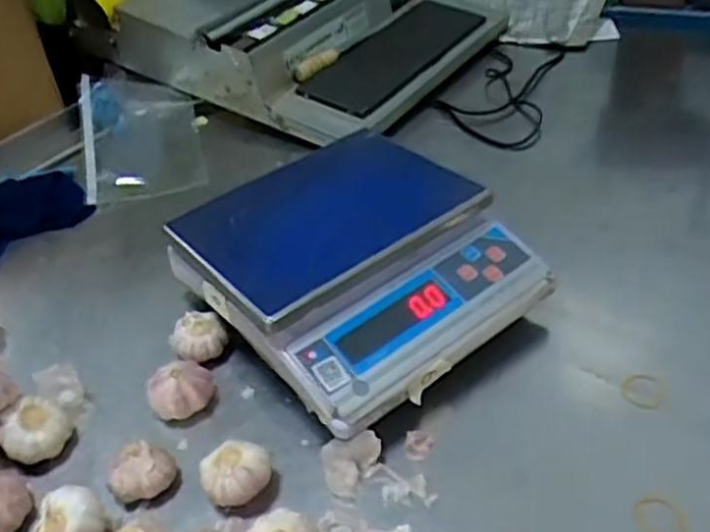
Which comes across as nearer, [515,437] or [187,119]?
[515,437]

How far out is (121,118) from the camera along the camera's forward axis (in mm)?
1136

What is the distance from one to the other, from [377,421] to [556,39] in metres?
1.033

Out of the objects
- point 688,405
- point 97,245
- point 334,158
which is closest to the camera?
point 688,405

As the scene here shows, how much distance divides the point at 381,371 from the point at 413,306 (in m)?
0.087

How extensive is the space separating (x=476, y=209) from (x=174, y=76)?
0.642 meters

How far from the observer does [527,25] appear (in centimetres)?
154.4

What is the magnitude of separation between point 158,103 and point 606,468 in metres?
0.911

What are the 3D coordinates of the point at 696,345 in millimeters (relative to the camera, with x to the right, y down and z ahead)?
(341, 80, 705)

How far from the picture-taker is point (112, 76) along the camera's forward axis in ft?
4.009

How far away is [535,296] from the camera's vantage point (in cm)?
71.1

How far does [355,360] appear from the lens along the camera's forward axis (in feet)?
2.188

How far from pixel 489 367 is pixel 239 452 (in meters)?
0.253

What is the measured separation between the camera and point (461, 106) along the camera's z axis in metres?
1.179

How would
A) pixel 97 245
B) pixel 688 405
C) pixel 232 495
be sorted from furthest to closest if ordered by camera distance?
pixel 97 245 → pixel 688 405 → pixel 232 495

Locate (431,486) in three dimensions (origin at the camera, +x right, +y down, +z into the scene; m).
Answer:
(0.065, 0.188, 0.605)

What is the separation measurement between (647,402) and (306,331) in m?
0.325

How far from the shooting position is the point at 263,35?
1125 millimetres

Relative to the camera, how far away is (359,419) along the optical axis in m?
0.599

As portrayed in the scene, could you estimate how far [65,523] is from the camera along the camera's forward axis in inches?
22.24

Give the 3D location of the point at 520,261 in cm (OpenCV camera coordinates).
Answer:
(16.9, -0.5, 72.1)

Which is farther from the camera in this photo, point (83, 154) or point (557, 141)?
point (557, 141)
